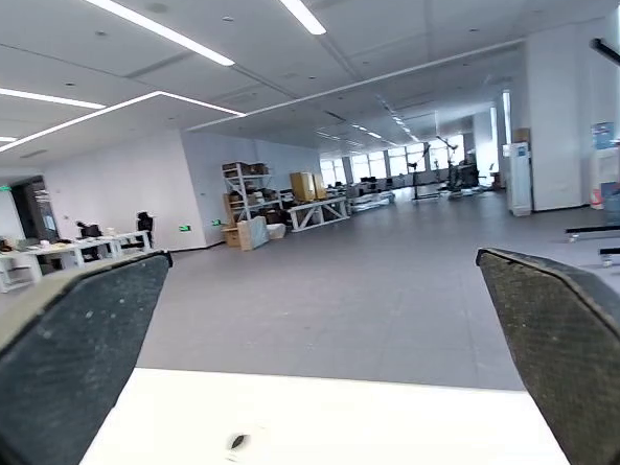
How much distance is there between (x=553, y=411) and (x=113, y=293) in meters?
0.101

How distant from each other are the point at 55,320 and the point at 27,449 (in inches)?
0.90

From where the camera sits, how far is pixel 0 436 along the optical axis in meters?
0.052

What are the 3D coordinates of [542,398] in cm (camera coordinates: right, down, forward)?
(5.3, 3.8, 7.0)

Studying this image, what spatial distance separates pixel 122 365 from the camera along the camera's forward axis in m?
0.078

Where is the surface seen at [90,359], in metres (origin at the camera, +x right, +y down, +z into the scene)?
(-0.047, 0.028, 0.069)

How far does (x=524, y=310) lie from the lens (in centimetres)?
7.4

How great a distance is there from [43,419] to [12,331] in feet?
0.059

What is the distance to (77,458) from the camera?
67mm

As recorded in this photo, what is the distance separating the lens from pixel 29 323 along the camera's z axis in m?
0.058

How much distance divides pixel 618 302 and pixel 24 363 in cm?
10.7

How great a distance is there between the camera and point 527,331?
0.074 meters

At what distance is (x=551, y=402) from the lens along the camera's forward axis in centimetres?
6.7

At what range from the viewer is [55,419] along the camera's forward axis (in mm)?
62

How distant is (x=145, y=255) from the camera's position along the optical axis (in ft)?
0.298

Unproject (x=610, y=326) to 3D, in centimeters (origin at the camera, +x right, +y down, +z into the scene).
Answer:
(5.1, 1.6, 5.2)
